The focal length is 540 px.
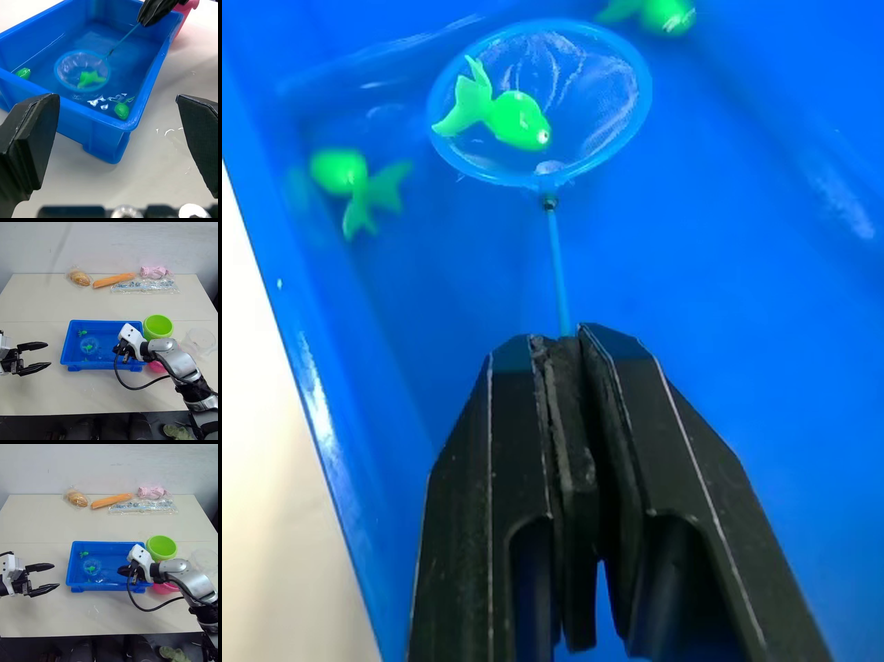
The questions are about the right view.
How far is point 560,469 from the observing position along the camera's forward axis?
62 millimetres

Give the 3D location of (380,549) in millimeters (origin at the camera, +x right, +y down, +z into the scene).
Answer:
(-28, 36, 87)

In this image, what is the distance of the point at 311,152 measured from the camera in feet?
0.64

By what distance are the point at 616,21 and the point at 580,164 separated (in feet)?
0.30

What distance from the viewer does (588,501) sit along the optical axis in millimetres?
61

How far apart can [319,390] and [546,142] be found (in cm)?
10.9

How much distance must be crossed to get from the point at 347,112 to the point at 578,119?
0.10m

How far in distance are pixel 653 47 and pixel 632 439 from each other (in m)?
0.20

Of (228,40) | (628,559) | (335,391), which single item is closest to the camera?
(628,559)

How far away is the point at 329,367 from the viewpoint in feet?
0.34

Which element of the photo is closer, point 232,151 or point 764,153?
point 232,151

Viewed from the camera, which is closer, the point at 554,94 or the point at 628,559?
the point at 628,559

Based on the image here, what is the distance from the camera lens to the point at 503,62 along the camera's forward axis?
0.18 meters

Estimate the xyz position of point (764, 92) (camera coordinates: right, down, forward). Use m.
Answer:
(0.078, -0.088, 0.203)

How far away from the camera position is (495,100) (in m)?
0.17

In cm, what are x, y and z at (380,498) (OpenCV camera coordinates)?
(-3.1, 3.0, 9.5)

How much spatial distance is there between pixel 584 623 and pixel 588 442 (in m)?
0.02

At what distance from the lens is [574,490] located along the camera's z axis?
0.06 meters

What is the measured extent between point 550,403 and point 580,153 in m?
0.12

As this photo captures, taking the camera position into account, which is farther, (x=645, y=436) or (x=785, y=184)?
(x=785, y=184)

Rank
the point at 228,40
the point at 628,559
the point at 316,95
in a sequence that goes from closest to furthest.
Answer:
the point at 628,559
the point at 228,40
the point at 316,95

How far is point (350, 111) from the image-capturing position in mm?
206

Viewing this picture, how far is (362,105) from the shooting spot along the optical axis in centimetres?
20.7
